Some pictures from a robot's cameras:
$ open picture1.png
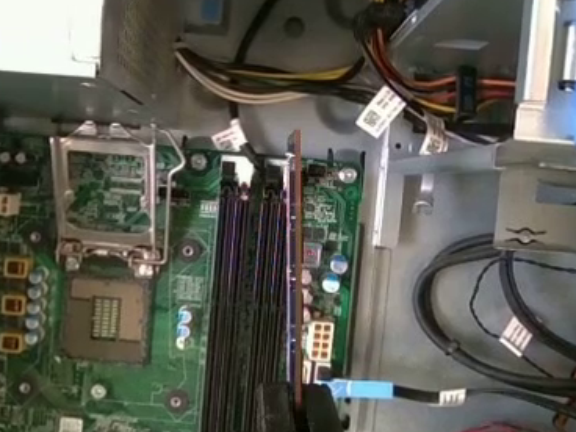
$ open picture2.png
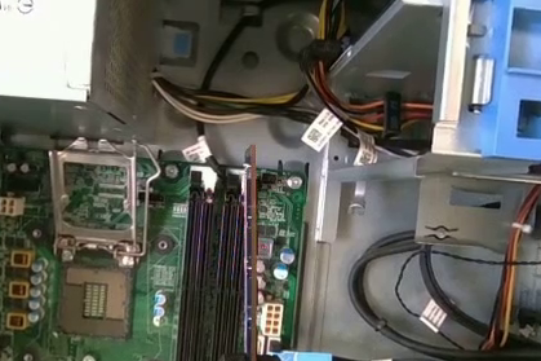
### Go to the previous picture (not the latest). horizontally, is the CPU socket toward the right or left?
left

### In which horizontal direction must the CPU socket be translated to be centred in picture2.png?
right

